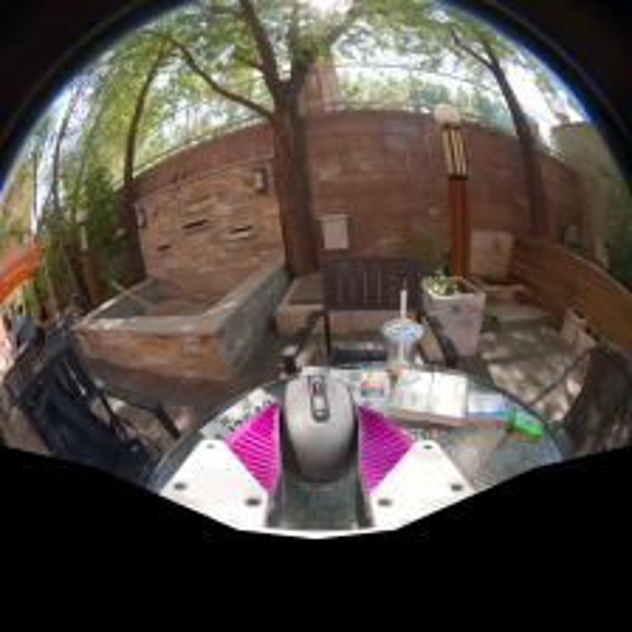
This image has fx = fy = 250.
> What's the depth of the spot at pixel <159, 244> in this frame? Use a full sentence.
Along the camera's viewing axis, the spot at pixel <159, 244> is 3.32m out.
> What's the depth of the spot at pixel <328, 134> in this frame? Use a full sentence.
Along the camera's viewing axis, the spot at pixel <328, 134> is 2.57m out.
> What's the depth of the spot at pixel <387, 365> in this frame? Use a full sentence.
Along the camera's viewing axis, the spot at pixel <387, 365> is 0.56m out.
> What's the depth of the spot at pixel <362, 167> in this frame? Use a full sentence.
Along the camera's viewing axis, the spot at pixel <362, 167> is 2.73m out.
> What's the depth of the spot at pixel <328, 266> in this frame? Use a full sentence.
Along the camera's viewing axis, the spot at pixel <328, 266> is 1.14m out.
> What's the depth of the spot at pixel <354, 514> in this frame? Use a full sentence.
Along the camera's viewing axis, the spot at pixel <354, 514> is 0.26m out.
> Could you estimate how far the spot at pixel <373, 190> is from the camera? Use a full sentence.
The spot at pixel <373, 190> appears at a camera distance of 2.84m.
